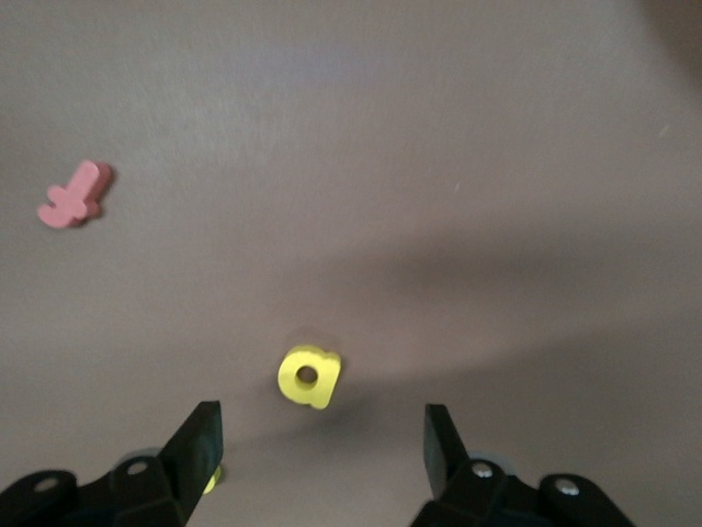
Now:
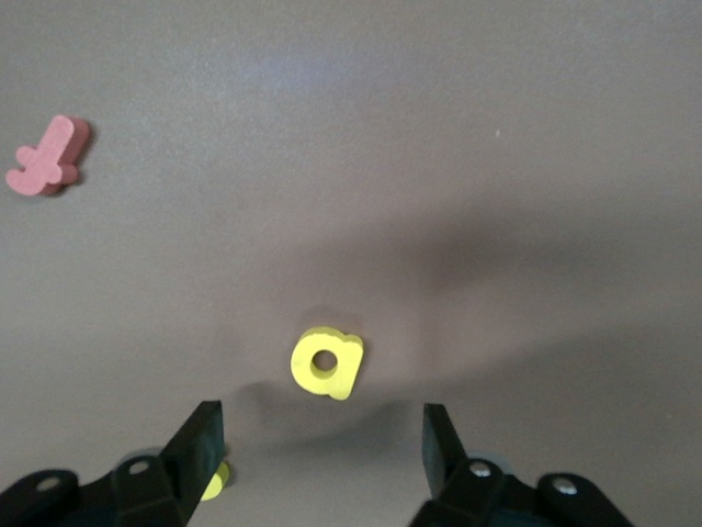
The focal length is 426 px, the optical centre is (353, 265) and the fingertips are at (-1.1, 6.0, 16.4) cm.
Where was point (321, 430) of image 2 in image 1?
[304, 434]
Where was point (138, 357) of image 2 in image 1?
[143, 367]
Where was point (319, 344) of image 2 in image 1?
[303, 360]
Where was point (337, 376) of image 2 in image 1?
[317, 388]
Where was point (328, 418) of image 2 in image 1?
[310, 424]
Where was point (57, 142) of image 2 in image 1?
[84, 183]
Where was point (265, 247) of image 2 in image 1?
[260, 275]
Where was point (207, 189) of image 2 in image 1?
[211, 224]
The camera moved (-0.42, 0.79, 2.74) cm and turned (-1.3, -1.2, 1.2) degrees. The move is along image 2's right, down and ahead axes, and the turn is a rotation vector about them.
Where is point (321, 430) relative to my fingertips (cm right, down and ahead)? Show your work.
Match in image 1: (304, 434)
Lens distortion: small
Without the rotation = (304, 434) rotated by (1.3, 1.2, -1.2) degrees = (317, 423)
Parallax in y = 423 - 430 = -7 px, too small to triangulate
Depth by eye ~ 17.1 cm
Right of the camera = (x - centre x) * depth / focal length = (321 - 353) * 17.1 / 426 = -1.3 cm
Down from the camera = (y - centre y) * depth / focal length = (430 - 265) * 17.1 / 426 = 6.6 cm
From the fingertips = (right, down, depth) - fingertips = (-1.3, 6.6, 17.1) - (-1.1, 6.0, 16.4) = (-0.2, 0.6, 0.7) cm
Is that point where the fingertips would close? maybe
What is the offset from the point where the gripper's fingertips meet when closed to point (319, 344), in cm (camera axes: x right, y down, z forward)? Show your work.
Match in image 1: (303, 360)
Lens distortion: small
Without the rotation = (303, 360) rotated by (1.3, 1.2, -1.2) degrees = (314, 351)
Parallax in y = 351 - 344 = 7 px, too small to triangulate
Depth by eye ~ 15.6 cm
Right of the camera = (x - centre x) * depth / focal length = (319 - 353) * 15.6 / 426 = -1.2 cm
Down from the camera = (y - centre y) * depth / focal length = (344 - 265) * 15.6 / 426 = 2.9 cm
From the fingertips = (right, down, depth) - fingertips = (-1.2, 2.9, 15.6) - (-1.1, 6.0, 16.4) = (-0.1, -3.1, -0.8) cm
Is that point where the fingertips would close? no
